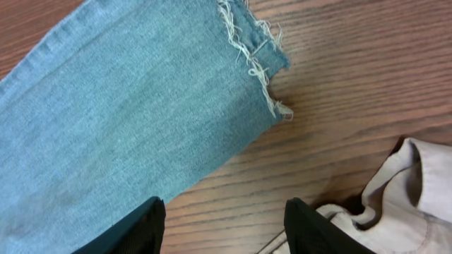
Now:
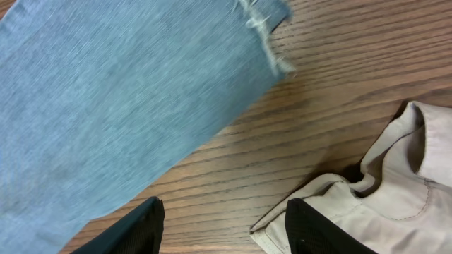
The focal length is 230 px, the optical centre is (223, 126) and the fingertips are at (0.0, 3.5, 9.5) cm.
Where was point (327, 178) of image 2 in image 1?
[329, 209]
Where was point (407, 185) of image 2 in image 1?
[407, 219]
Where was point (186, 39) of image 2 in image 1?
[193, 81]
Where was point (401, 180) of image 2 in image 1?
[401, 214]
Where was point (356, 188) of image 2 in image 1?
[357, 220]
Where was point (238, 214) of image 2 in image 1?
[243, 241]
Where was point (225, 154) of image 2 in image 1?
[231, 182]
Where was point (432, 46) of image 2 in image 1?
[425, 88]
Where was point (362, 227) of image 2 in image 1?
out of view
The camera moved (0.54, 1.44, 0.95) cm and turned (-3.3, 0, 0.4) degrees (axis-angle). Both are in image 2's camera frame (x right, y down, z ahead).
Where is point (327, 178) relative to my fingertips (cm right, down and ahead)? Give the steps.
Same point in image 1: (329, 209)
Lens distortion: small
Without the rotation = (329, 209) rotated by (3.3, 0, -0.4) degrees = (328, 194)
Parallax in y = 194 - 178 = 16 px
Pixels from centre = 194 - 126 = 68 px
Depth = (focal length * move down - pixels from centre * move ahead) / parallax = (230 * 1.44 - 68 * 0.95) / 16 = (331.2 - 64.6) / 16 = 266.6 / 16 = 16.7 cm
Right of the camera = (x - centre x) * depth / focal length = (327 - 223) * 16.7 / 230 = 7.6 cm
Down from the camera = (y - centre y) * depth / focal length = (178 - 126) * 16.7 / 230 = 3.8 cm
From the fingertips = (right, down, depth) - fingertips = (7.6, 3.8, 16.7) - (0.0, 3.5, 9.5) = (7.6, 0.3, 7.2) cm
Between the fingers? no
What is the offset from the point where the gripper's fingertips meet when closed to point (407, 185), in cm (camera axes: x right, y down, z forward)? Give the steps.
Same point in image 1: (407, 219)
Lens distortion: small
Without the rotation = (407, 219) rotated by (3.3, 0, -0.4) degrees = (404, 203)
Parallax in y = 203 - 185 = 18 px
Pixels from centre = 203 - 126 = 77 px
Depth = (focal length * move down - pixels from centre * move ahead) / parallax = (230 * 1.44 - 77 * 0.95) / 18 = (331.2 - 73.15) / 18 = 258.05 / 18 = 14.3 cm
Right of the camera ~ 11.6 cm
Down from the camera ~ 3.7 cm
From the fingertips = (right, down, depth) - fingertips = (11.6, 3.7, 14.3) - (0.0, 3.5, 9.5) = (11.6, 0.2, 4.8) cm
Between the fingers? no
